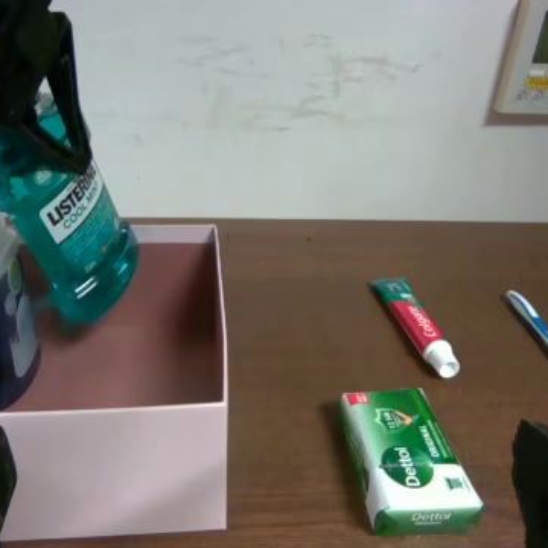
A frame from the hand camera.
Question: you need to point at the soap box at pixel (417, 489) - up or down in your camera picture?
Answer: down

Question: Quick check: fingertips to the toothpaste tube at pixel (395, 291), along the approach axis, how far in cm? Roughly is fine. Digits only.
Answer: 34

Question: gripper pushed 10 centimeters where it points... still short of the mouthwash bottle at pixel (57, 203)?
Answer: yes

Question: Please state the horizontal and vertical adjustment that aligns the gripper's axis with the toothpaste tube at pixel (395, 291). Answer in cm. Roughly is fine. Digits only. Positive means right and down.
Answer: 13, 14

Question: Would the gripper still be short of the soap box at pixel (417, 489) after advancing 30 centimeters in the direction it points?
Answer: no

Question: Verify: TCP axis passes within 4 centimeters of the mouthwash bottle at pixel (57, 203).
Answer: no

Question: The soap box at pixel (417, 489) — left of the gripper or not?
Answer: no

